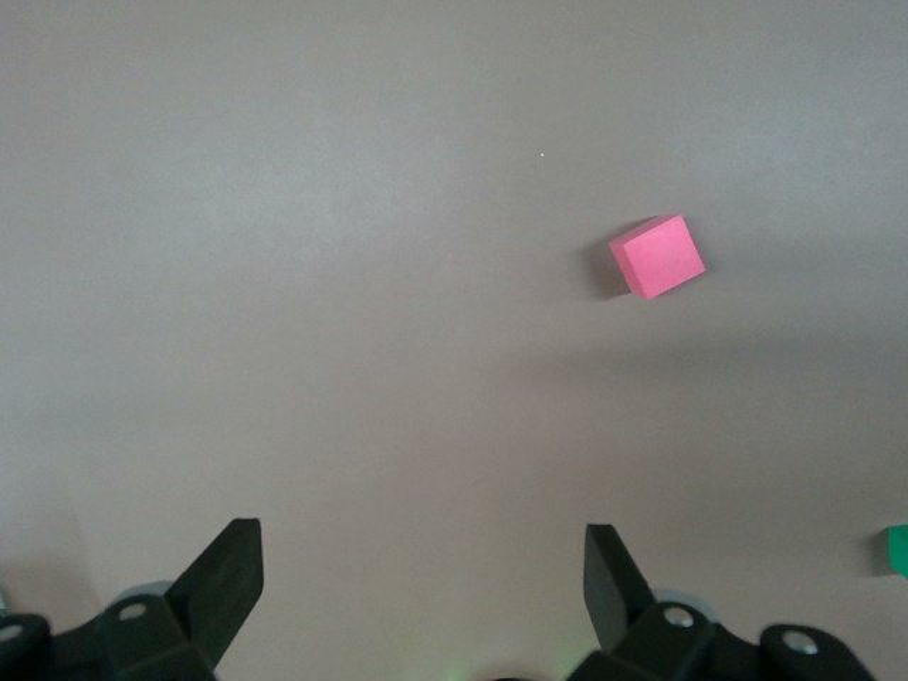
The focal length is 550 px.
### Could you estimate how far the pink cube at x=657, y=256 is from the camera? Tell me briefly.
51.3 cm or so.

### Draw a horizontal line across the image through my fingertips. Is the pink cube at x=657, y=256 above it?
Yes.

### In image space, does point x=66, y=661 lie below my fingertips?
Yes.

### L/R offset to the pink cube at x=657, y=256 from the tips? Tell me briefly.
Probably 19.6 cm to the right.

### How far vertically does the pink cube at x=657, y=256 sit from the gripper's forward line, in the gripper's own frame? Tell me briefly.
11.6 cm up relative to the gripper axis.

